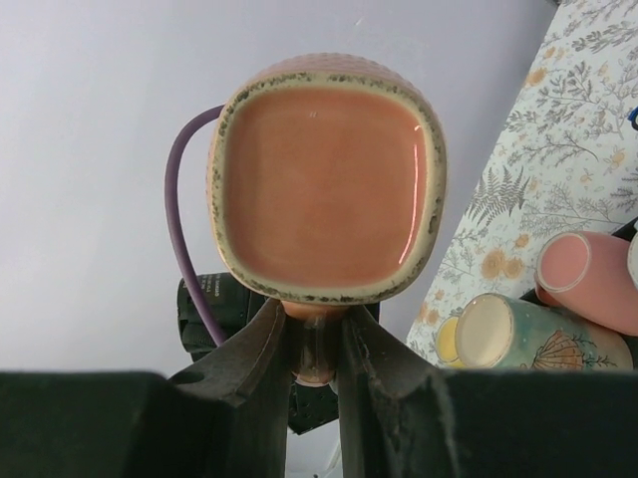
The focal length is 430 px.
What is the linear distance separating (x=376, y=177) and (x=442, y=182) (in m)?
0.01

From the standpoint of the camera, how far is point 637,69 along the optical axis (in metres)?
0.50

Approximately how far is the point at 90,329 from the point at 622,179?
29.31 inches

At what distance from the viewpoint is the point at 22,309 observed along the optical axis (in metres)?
0.63

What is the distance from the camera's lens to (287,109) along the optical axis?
86 millimetres

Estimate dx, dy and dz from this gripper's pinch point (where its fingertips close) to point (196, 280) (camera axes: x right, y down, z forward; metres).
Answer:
(-0.084, 0.009, 0.153)

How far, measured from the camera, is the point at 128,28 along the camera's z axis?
0.58 metres

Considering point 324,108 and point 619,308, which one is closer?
point 324,108

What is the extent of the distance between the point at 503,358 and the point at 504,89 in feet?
1.82

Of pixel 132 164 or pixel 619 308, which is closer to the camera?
pixel 619 308

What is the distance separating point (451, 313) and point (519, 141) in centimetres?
27.9

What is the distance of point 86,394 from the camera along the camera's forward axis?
0.106 ft

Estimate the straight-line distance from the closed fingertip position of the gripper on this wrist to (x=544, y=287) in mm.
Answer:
317

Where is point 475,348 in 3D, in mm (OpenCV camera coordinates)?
(143, 100, 395)

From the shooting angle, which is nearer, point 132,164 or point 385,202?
point 385,202

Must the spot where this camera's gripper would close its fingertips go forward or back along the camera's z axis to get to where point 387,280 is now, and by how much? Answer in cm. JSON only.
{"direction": "back", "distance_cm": 5.5}

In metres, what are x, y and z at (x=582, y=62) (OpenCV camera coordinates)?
(0.359, -0.241, 0.584)

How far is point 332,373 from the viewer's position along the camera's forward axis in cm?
12.2

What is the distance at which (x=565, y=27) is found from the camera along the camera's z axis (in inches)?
25.18

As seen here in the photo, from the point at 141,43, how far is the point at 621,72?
2.030ft

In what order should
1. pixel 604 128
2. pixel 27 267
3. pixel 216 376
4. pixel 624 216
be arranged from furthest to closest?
pixel 27 267 > pixel 604 128 > pixel 624 216 > pixel 216 376

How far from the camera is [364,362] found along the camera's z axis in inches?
3.20

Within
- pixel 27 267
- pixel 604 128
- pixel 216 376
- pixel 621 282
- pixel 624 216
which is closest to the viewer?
pixel 216 376

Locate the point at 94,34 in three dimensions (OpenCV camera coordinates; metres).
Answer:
(-0.301, -0.275, 0.574)

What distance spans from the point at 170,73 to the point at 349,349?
0.61 meters

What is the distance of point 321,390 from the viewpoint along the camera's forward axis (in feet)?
1.03

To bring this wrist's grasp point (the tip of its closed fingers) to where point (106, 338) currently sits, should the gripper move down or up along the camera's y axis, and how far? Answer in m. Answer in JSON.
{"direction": "down", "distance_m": 0.136}
